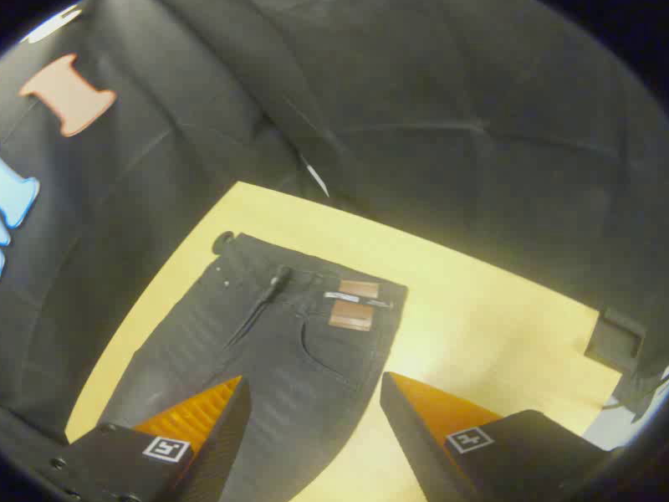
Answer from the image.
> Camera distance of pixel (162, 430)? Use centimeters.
6.3cm
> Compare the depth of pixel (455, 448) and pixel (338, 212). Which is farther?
Pixel (338, 212)
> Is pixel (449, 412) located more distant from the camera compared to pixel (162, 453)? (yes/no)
Yes
